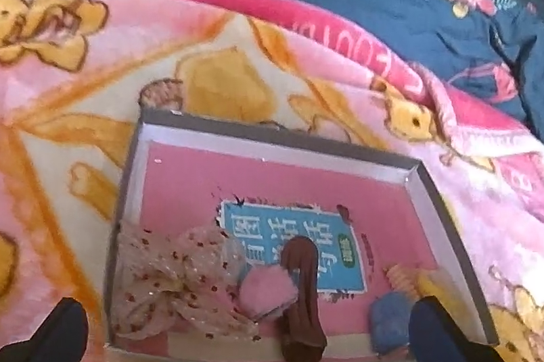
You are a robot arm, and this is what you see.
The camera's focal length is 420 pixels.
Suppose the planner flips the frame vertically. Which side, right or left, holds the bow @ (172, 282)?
Left.
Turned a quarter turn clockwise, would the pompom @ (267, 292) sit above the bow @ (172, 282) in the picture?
No.
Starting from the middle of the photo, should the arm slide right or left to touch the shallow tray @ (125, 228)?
Left.
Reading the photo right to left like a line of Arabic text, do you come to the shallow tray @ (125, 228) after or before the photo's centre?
After.
